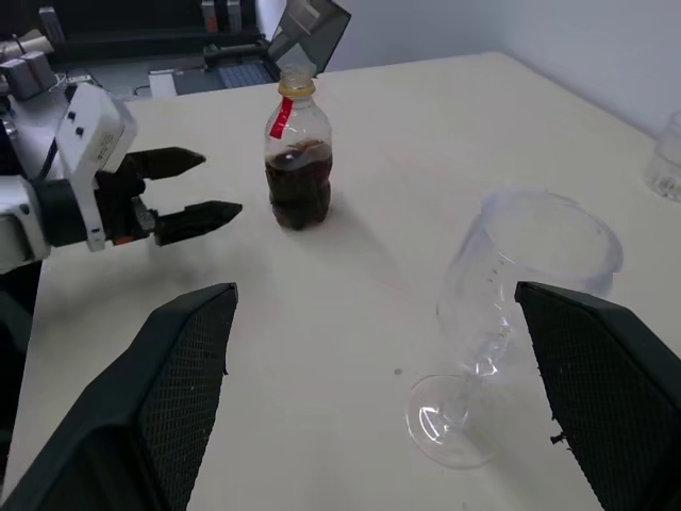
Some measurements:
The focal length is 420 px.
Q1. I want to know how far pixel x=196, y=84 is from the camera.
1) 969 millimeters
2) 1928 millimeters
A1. 1) 969 millimeters

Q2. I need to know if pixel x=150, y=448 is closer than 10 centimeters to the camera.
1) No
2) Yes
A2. 2) Yes

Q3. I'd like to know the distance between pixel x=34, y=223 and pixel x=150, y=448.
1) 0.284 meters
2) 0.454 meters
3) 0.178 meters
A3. 1) 0.284 meters

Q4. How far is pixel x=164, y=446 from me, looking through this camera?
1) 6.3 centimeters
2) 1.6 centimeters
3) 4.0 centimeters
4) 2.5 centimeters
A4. 1) 6.3 centimeters

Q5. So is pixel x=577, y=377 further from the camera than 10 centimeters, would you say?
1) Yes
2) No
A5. 2) No

